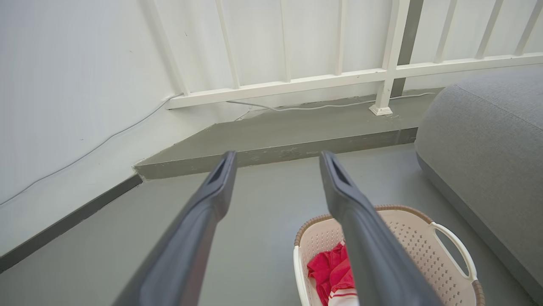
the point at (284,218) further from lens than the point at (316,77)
no
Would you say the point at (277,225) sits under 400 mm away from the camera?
no
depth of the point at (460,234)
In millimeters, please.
~485 mm
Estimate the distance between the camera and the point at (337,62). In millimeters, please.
~730 mm
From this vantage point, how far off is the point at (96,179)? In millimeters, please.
~665 mm
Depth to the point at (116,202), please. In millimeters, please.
~712 mm
